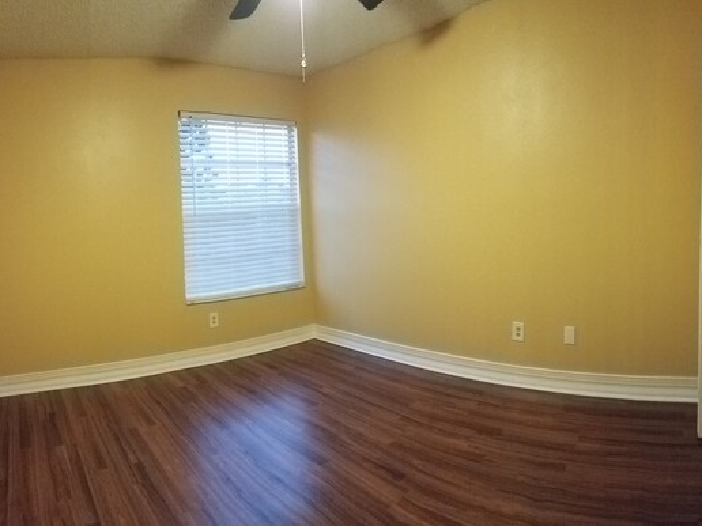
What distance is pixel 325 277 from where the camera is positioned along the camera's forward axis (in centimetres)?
444

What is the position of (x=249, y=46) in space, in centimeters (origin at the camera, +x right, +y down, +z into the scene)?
(-76, -163, 356)

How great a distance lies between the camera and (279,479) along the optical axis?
6.97ft

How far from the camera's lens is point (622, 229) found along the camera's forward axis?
2678 millimetres

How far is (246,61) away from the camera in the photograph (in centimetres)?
387

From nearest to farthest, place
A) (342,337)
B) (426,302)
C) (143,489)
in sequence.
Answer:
(143,489) → (426,302) → (342,337)

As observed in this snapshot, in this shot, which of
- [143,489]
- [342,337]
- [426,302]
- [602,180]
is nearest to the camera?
[143,489]

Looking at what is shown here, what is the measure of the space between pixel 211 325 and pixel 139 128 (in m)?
1.66

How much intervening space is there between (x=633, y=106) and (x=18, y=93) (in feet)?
13.1

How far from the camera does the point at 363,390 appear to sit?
3.14 metres

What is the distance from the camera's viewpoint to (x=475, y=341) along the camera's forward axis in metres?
3.26

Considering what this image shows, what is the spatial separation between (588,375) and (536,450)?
2.82 feet

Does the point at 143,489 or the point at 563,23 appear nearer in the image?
the point at 143,489

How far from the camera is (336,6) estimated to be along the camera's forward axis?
2.95 m

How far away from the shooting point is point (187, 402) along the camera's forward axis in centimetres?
307

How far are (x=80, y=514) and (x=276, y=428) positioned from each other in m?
0.97

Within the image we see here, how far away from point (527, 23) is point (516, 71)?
0.28m

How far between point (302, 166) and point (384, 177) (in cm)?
104

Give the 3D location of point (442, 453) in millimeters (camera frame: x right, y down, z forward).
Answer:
(450, 929, 2254)

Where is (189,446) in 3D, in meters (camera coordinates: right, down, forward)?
(-0.83, 0.95, 2.47)

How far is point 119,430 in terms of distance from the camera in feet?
8.87

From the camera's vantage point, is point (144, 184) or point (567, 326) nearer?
point (567, 326)

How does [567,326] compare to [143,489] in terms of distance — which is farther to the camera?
[567,326]
